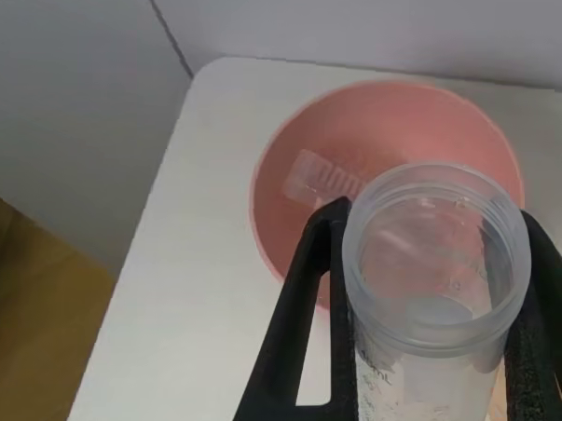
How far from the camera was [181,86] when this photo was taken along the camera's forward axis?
538mm

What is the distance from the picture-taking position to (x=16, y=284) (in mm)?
1347

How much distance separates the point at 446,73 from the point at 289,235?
0.593 ft

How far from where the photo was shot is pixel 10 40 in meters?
0.530

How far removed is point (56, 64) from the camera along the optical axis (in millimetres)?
549

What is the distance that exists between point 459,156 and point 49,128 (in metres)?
0.472

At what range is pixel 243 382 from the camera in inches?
14.81

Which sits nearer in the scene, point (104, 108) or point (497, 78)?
point (497, 78)

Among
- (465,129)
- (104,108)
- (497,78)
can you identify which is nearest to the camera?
(465,129)

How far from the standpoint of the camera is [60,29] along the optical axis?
0.499 meters

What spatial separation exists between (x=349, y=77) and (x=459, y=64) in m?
0.083

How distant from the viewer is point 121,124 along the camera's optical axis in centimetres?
62.8

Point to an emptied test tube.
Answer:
[432,301]

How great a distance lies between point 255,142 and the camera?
0.449 meters

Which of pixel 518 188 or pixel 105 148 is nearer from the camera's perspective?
pixel 518 188

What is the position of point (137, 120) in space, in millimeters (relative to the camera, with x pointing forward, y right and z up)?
(616, -135, 87)

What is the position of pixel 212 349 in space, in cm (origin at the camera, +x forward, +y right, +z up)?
(39.0, -4.2, -8.9)

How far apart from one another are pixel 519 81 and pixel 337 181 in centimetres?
17.0
